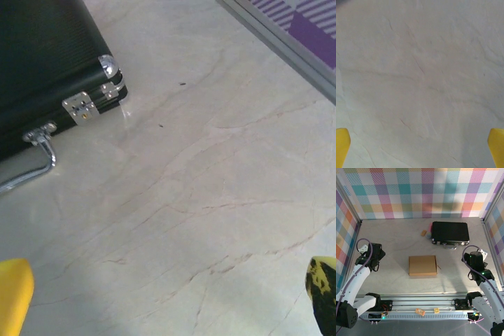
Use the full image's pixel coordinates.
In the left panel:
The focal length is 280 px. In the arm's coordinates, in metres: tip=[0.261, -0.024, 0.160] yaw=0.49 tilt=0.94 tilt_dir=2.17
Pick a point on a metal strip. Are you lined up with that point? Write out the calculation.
Metal strip: pixel (307, 59)
Spot straight below the gripper: (194, 294)
Error right in the picture ~ 0.151 m
Error up in the picture ~ 0.260 m
Picture right, in the arm's axes = (cos(yaw), sin(yaw)) = (cos(0.49), sin(0.49)) = (0.882, 0.471)
Picture up, in the arm's axes = (-sin(yaw), cos(yaw)) = (-0.471, 0.882)
Move = error right * picture right + error up * picture up = 0.151 * (0.882, 0.471) + 0.260 * (-0.471, 0.882) = (0.011, 0.300) m
Goal = tip + move = (0.261, -0.024) + (0.011, 0.300) = (0.272, 0.276) m
Length of the move = sqrt(0.011**2 + 0.300**2) = 0.300 m
Lined up (within 0.02 m)? 0.300 >= 0.02, so no
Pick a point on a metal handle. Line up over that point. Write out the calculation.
Metal handle: pixel (7, 184)
Spot straight below the gripper: (194, 294)
Error right in the picture ~ -0.190 m
Error up in the picture ~ 0.106 m
Picture right, in the arm's axes = (cos(yaw), sin(yaw)) = (cos(0.49), sin(0.49)) = (0.882, 0.471)
Picture up, in the arm's axes = (-sin(yaw), cos(yaw)) = (-0.471, 0.882)
Move = error right * picture right + error up * picture up = -0.190 * (0.882, 0.471) + 0.106 * (-0.471, 0.882) = (-0.218, 0.004) m
Goal = tip + move = (0.261, -0.024) + (-0.218, 0.004) = (0.043, -0.020) m
Length of the move = sqrt((-0.218)**2 + 0.004**2) = 0.218 m
Already lined up (within 0.02 m)? 0.218 >= 0.02, so no
